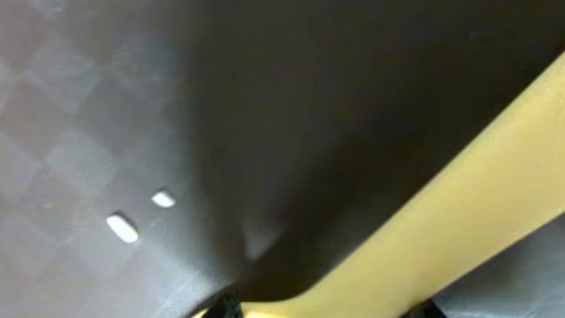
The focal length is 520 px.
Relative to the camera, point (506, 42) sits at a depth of 79 millimeters.
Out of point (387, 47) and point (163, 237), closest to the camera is point (387, 47).
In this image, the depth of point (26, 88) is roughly 101 millimeters.
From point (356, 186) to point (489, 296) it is 32 millimeters.
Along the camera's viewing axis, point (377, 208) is 92 millimeters out.
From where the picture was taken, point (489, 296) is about 93 millimeters away.
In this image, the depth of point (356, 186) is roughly 92 millimeters.
